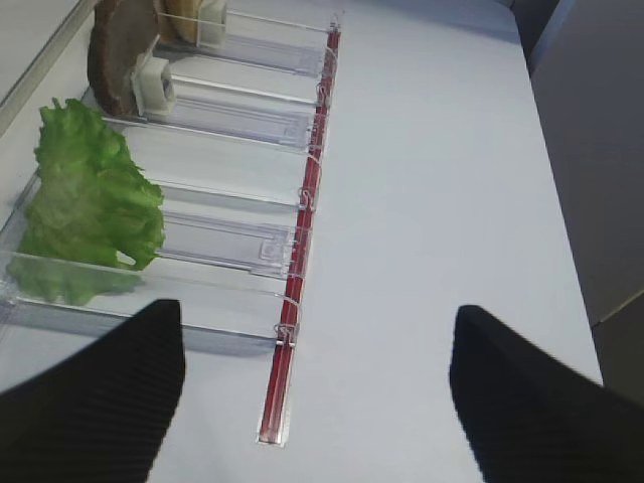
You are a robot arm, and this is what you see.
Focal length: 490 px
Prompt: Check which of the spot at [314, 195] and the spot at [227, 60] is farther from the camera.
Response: Probably the spot at [227, 60].

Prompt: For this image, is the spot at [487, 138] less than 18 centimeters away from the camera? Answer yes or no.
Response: No.

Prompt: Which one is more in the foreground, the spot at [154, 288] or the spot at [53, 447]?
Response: Closer: the spot at [53, 447]

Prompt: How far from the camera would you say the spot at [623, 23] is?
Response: I'd estimate 47.7 centimeters.

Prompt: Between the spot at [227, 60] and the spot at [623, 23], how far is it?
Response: They're about 38.0 centimeters apart.

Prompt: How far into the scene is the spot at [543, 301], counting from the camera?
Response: 34.3 centimeters.

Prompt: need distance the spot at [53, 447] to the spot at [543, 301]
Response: My estimate is 33.6 centimeters.

